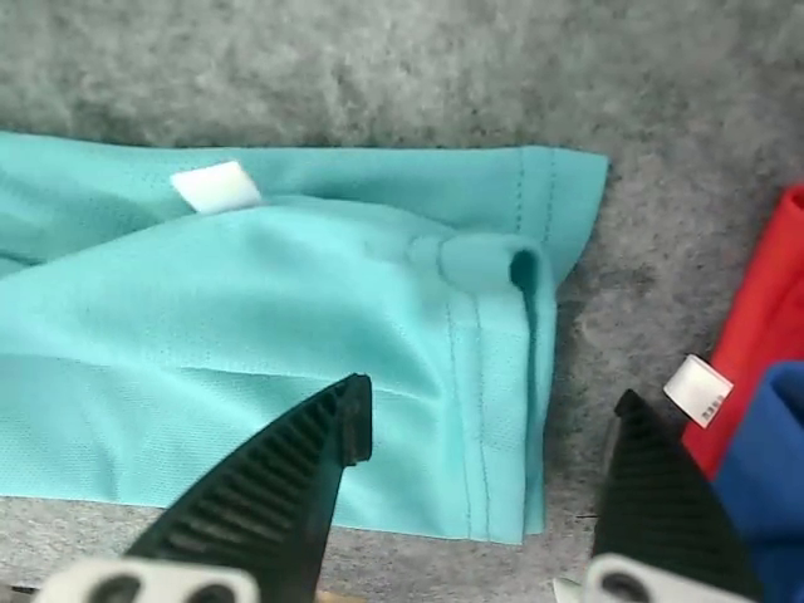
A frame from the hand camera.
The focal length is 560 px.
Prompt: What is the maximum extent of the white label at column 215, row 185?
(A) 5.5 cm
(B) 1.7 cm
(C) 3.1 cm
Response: B

